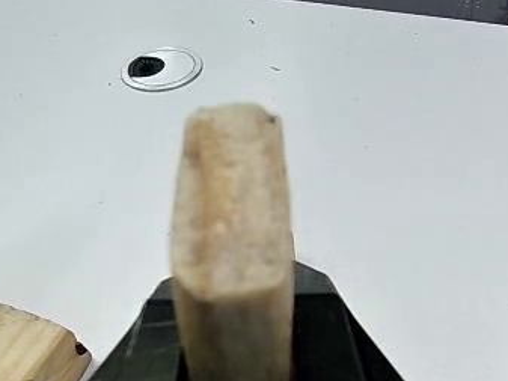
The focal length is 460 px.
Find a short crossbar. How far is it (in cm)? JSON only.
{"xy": [232, 256], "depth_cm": 5.5}
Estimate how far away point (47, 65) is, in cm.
31.4
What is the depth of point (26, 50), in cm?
32.7
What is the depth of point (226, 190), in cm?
6.0
